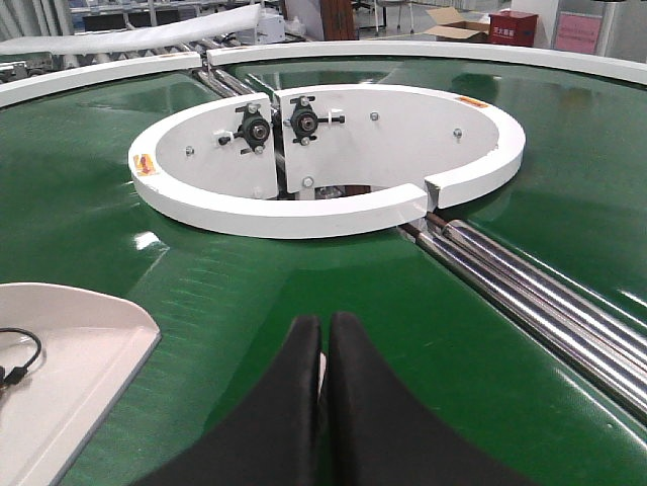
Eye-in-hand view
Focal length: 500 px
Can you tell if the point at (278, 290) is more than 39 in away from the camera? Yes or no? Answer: No.
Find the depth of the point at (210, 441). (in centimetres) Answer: 10.6
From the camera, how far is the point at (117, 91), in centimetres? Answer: 127.7
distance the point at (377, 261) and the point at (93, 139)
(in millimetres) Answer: 667
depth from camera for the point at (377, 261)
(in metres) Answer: 0.565
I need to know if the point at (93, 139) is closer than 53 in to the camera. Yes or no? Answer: Yes.
